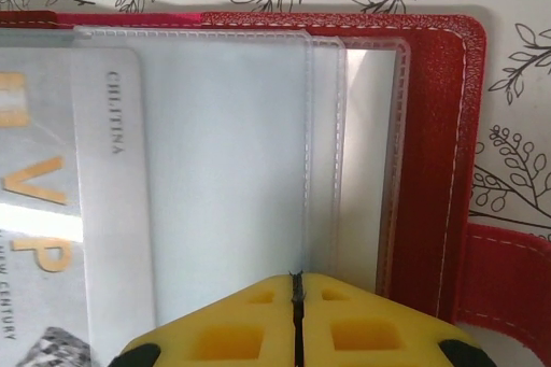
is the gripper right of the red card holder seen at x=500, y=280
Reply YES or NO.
NO
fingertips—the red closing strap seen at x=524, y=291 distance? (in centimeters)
4.6 centimeters
